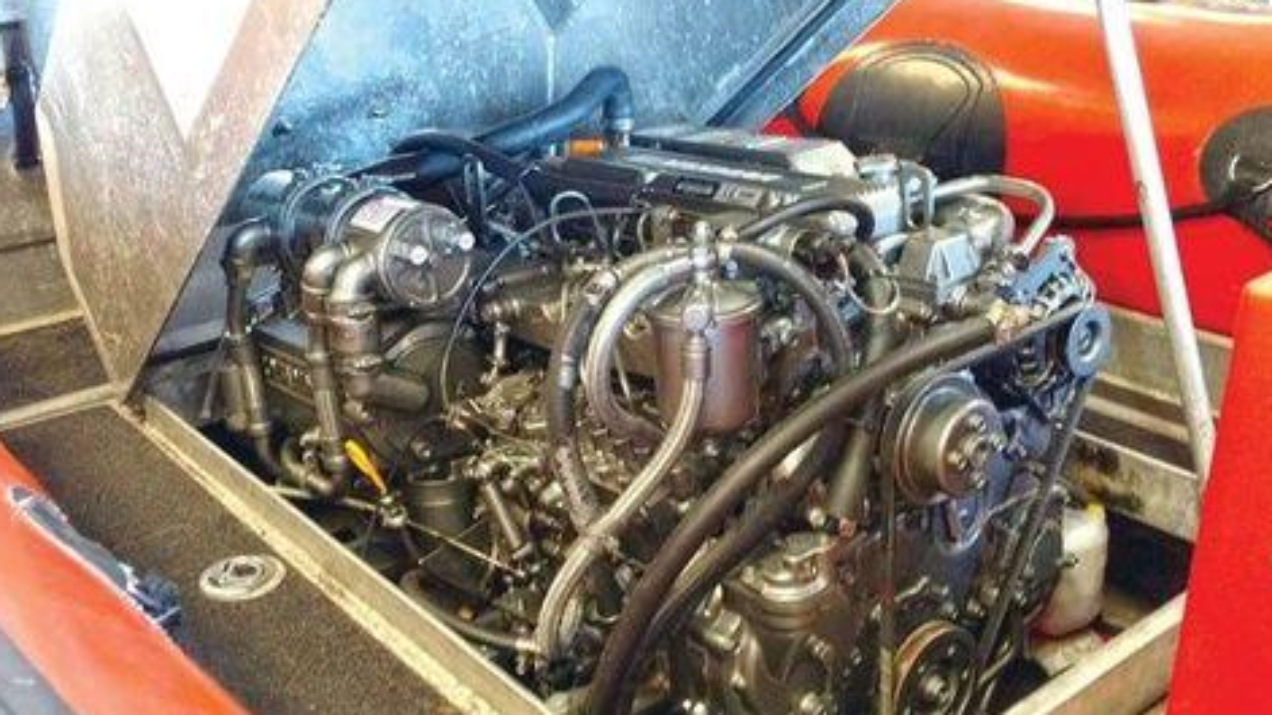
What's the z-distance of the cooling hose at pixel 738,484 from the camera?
Somewhere near 1.79 m.
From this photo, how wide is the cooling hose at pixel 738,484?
About 0.05 m, judging by the image.
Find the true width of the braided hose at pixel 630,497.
That'd be about 0.03 m.
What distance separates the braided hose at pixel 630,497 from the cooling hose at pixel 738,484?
That's roughly 0.11 m.
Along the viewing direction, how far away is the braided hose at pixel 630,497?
Approximately 1.81 m.
